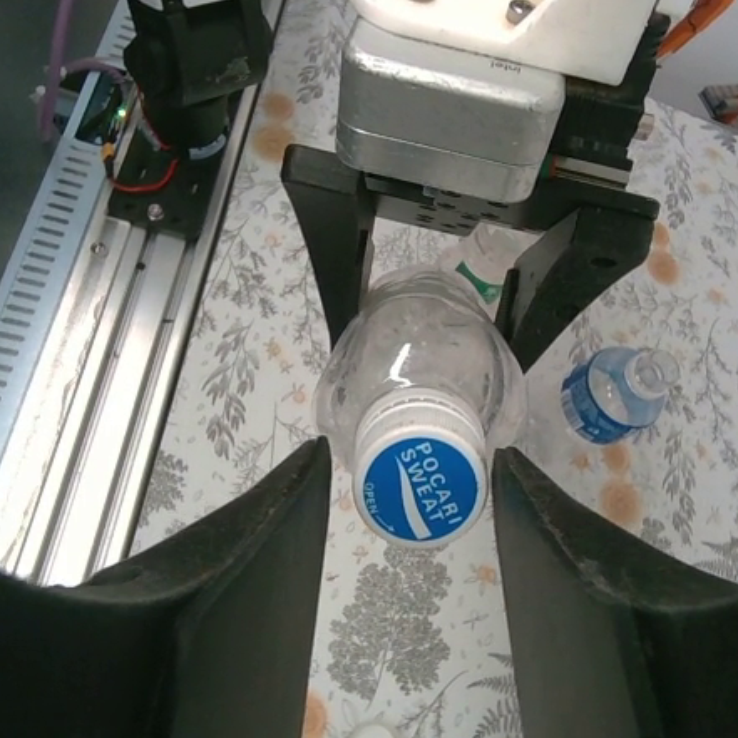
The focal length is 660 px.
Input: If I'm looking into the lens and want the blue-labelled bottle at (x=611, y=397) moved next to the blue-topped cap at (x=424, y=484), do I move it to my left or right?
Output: right
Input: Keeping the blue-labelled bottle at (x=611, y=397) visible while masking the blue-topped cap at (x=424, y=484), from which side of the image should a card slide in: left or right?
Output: left
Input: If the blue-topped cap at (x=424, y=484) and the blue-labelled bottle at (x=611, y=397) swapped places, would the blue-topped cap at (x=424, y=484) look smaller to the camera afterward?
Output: yes
